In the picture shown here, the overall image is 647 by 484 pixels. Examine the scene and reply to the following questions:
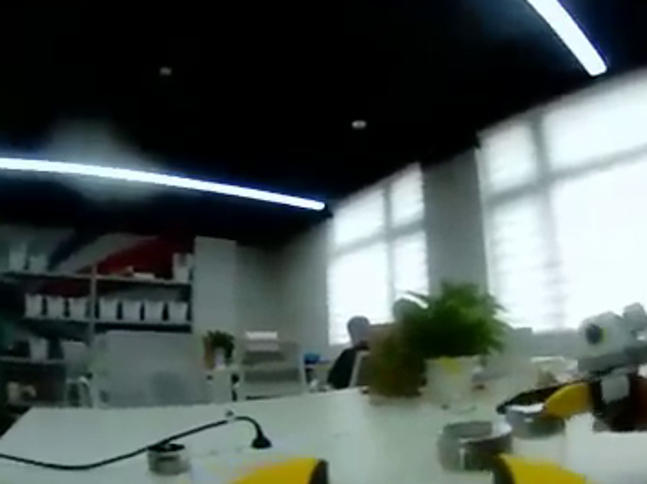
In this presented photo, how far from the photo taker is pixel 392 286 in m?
3.796

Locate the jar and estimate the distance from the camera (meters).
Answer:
(472, 444), 0.206 meters

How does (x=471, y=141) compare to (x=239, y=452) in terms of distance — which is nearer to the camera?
(x=239, y=452)

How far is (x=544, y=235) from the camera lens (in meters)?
2.442

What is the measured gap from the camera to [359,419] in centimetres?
85.6

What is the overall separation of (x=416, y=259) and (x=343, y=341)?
1.425m

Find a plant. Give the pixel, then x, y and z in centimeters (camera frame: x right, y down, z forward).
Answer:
(447, 337), at (36.8, 28.6, 107.2)

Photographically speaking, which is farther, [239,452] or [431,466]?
[239,452]

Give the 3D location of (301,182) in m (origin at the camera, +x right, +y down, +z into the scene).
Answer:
(-0.282, -0.723, 4.647)

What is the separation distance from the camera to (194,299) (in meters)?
5.185

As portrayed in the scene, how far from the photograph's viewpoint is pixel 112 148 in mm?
3640

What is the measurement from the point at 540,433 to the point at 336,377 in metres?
2.654

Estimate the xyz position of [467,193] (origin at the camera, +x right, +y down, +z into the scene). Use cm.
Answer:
(123.1, -44.3, 313.6)

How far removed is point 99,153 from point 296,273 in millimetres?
3290

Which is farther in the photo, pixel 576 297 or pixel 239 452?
pixel 576 297

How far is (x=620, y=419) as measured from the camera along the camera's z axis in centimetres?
26.9

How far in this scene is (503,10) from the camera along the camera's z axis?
2.018 m

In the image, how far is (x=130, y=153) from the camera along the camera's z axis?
378.2 centimetres

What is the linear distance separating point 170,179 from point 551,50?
3653 mm
